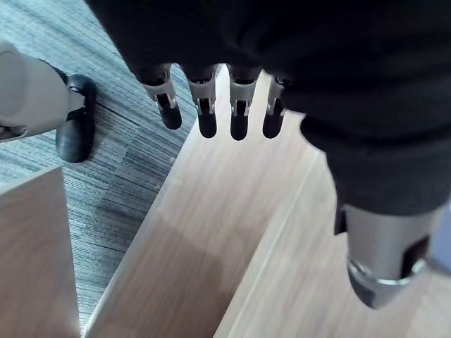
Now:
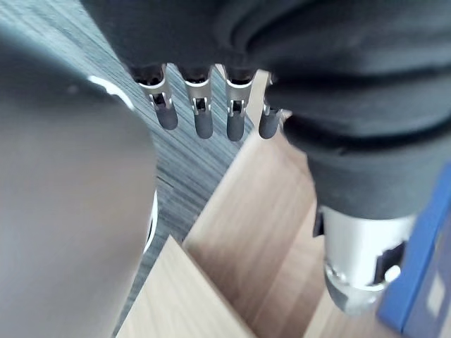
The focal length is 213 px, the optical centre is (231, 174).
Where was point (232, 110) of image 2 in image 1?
on the gripper
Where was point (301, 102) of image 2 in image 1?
on the gripper
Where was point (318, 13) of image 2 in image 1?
on the gripper
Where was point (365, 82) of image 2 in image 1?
on the gripper
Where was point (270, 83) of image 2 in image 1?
on the gripper
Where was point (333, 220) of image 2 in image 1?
on the gripper
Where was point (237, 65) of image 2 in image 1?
on the gripper
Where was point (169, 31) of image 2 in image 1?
on the gripper
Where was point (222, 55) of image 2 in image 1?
on the gripper
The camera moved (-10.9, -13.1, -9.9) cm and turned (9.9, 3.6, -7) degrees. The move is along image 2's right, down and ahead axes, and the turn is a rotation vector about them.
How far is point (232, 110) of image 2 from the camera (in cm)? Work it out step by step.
In image 1: it moves with the camera, so can't triangulate
Depth ~ 15.3 cm
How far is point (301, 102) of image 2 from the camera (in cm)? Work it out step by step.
In image 1: it moves with the camera, so can't triangulate
Depth ~ 5.4 cm
